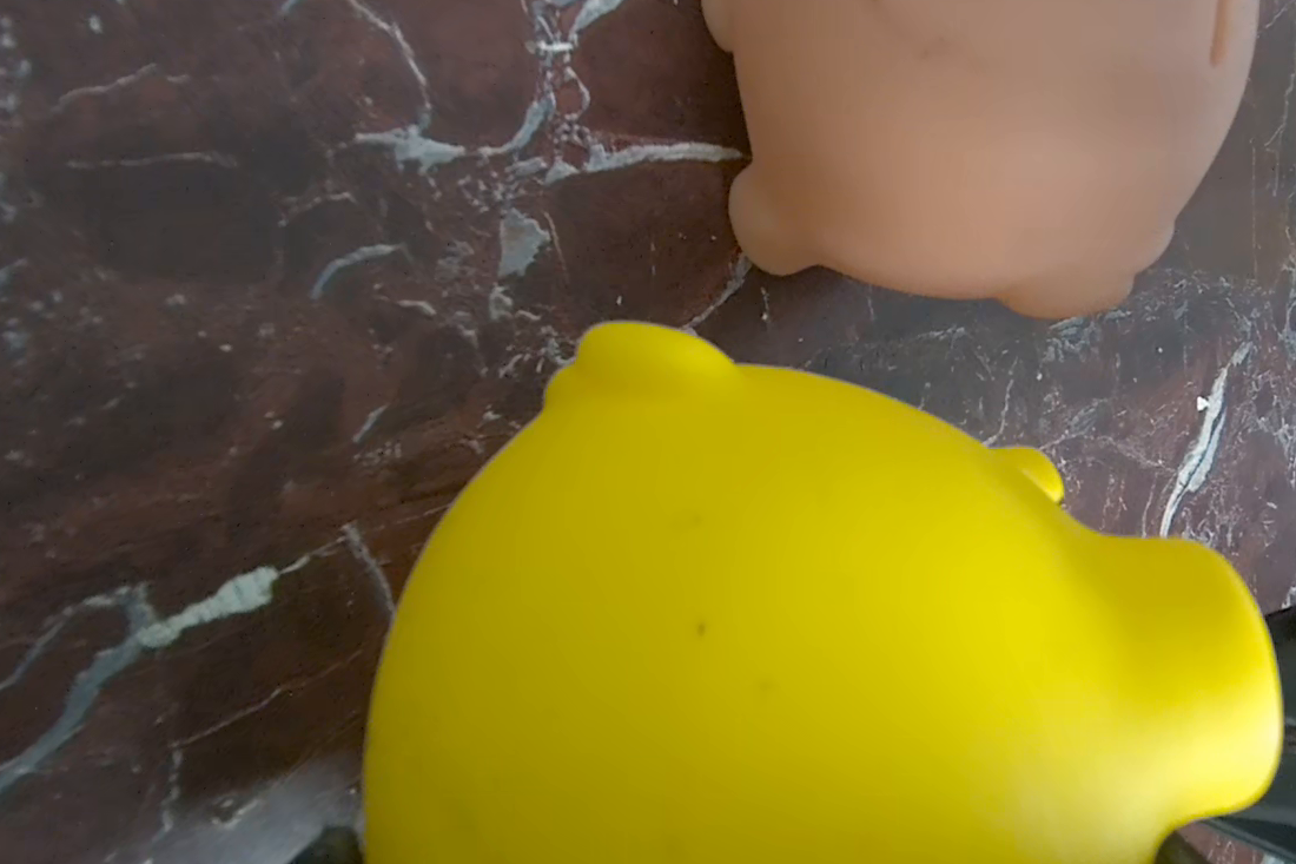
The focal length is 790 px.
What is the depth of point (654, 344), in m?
0.10
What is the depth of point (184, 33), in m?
0.13
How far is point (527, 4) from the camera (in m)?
0.17
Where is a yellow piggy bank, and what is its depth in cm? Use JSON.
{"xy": [799, 733], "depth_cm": 7.4}
